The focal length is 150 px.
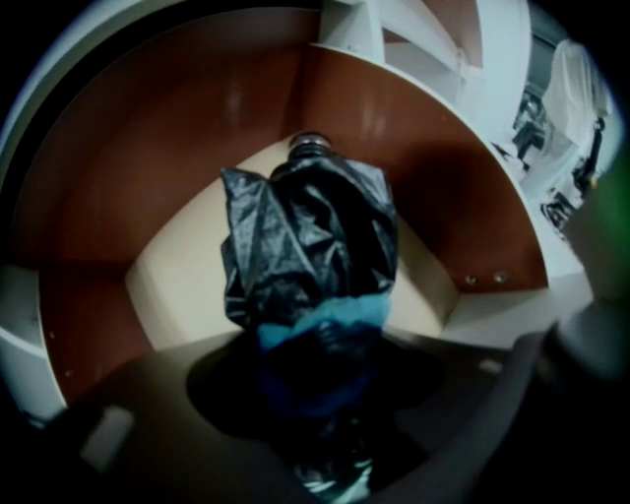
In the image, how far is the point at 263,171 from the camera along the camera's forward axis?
4.82 inches

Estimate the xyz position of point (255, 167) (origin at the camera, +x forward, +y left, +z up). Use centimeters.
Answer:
(12.3, 5.7, 8.0)

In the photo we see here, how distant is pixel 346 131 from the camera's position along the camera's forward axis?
0.11 m

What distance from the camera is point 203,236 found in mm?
107

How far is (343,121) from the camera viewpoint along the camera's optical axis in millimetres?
107

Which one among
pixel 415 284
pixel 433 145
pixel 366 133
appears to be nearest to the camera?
pixel 433 145

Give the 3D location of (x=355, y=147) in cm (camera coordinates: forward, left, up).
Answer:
(11.9, -3.7, 9.8)

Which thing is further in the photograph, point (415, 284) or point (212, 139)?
point (415, 284)

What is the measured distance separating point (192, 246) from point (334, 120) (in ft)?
0.56

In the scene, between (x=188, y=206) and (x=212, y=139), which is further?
(x=188, y=206)

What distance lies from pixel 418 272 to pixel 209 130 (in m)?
0.22

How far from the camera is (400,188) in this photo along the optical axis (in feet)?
0.38

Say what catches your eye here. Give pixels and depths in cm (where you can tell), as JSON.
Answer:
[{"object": "umbrella", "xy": [310, 247]}, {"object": "pale drawer floor", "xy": [178, 277], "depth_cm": 9.7}]

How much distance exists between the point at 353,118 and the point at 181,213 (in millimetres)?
174

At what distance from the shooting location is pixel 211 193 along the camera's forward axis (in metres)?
0.11

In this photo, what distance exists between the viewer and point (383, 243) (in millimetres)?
98

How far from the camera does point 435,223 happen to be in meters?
0.11

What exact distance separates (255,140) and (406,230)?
170 mm
